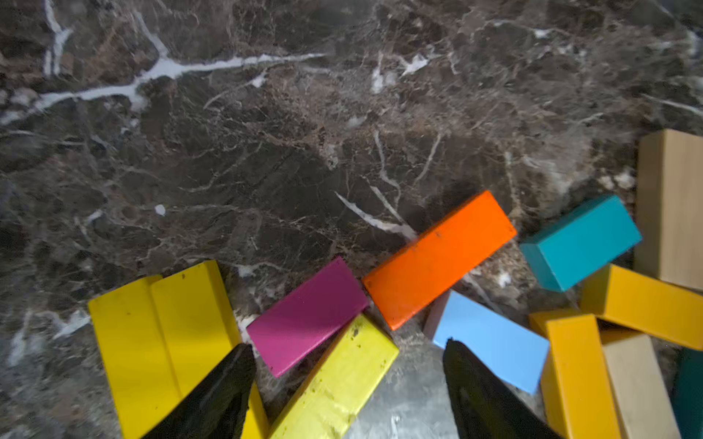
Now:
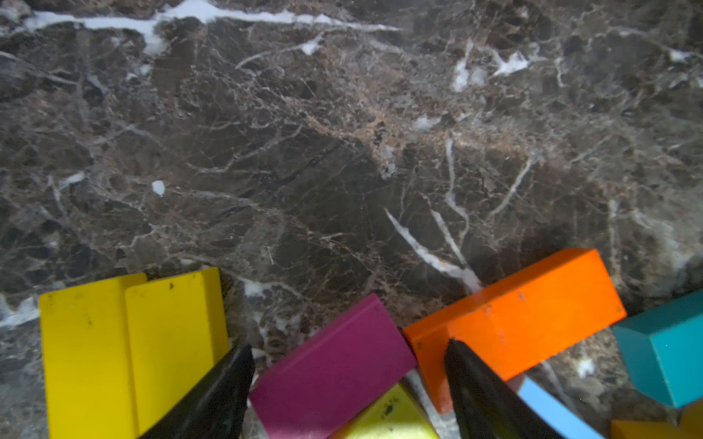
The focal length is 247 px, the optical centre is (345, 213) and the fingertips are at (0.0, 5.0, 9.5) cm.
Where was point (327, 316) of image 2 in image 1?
[304, 279]
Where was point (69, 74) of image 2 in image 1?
[76, 138]
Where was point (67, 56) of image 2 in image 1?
[72, 124]
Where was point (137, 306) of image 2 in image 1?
[161, 295]
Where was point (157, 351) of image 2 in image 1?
[182, 325]
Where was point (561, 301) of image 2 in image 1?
[468, 233]
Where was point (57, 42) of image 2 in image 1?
[62, 115]
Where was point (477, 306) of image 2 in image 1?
[408, 248]
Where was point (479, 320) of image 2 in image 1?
[410, 258]
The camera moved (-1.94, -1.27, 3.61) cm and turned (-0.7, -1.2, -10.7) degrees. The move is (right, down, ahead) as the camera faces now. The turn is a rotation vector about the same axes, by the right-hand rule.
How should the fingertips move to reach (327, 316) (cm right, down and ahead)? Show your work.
In image 1: (304, 279)
Lens distortion: small
With the camera's turn undone = (304, 279) rotated by (0.7, 1.2, 10.7) degrees = (298, 267)
Disparity in y = 267 - 316 = -49 px
Pixels from centre = 267 - 213 = 54 px
Depth = (focal length × move down - pixels from centre × move ahead) / disparity = (247 × (-1.27) - 54 × 3.61) / (-49) = (-313.69 - 194.94) / (-49) = -508.63 / (-49) = 10.4 cm
Right of the camera ≈ -0.7 cm
Down from the camera ≈ 4.1 cm
Offset = (right, down, depth) - fingertips = (-0.7, 4.1, 10.4) - (0.0, 5.0, 9.5) = (-0.7, -0.9, 0.9) cm
Would closing now pinch that exact spot? maybe
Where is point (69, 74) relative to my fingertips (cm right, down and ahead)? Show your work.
In image 1: (76, 138)
Lens distortion: small
With the camera's turn undone = (76, 138) rotated by (0.7, 1.2, 10.7) degrees = (104, 89)
Disparity in x = 104 - 69 = 35 px
Pixels from centre = 104 - 345 = -241 px
Depth = (focal length × move right - pixels from centre × move ahead) / disparity = (247 × (-1.94) - (-241) × 3.61) / 35 = (-479.18 - (-870.01)) / 35 = 390.83 / 35 = 11.2 cm
Right of the camera ≈ -12.6 cm
Down from the camera ≈ -5.9 cm
Offset = (right, down, depth) - fingertips = (-12.6, -5.9, 11.2) - (0.0, 5.0, 9.5) = (-12.6, -10.9, 1.7) cm
Would closing now pinch that exact spot? no
